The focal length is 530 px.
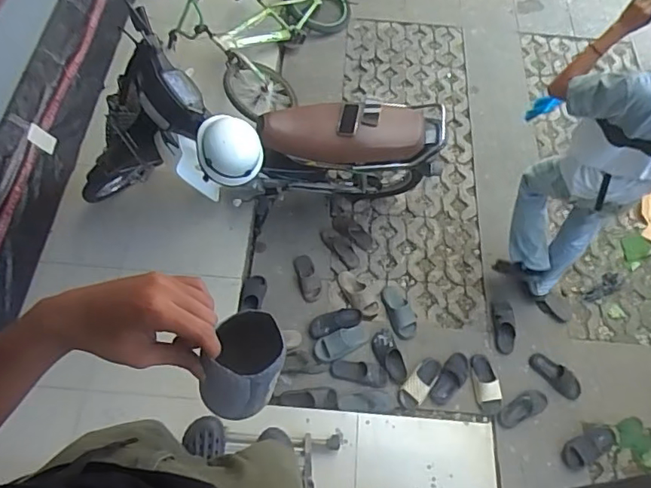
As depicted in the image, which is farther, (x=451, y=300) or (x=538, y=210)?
(x=451, y=300)

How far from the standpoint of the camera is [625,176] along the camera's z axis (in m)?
1.792

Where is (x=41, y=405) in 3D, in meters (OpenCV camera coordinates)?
(-1.135, 0.645, 2.128)

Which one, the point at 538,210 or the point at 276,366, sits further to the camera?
the point at 538,210

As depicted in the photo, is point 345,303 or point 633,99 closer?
point 633,99

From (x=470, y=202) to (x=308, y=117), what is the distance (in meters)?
1.139

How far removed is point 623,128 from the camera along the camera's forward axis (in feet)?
5.380

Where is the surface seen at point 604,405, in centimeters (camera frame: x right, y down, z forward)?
(122.7, 71.1, 234.4)

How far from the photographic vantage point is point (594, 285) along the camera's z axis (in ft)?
8.634

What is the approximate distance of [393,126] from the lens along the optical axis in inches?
86.09

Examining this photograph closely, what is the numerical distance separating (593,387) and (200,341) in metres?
2.385

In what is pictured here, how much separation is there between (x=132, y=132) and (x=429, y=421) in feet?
5.542

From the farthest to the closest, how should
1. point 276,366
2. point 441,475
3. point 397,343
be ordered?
point 397,343 > point 441,475 > point 276,366

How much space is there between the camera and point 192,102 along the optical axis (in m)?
1.862

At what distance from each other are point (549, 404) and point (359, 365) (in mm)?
854

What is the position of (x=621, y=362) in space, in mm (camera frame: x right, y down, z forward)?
(1342, 537, 2413)

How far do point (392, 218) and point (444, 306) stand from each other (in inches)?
20.56

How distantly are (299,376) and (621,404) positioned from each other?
4.650 ft

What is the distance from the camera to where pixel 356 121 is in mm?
2153

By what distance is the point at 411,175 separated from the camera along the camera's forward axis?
2636mm

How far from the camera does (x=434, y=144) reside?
2.180 m

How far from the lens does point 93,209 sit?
254.2 centimetres

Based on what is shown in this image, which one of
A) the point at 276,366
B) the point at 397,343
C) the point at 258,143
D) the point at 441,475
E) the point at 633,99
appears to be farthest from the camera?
the point at 397,343
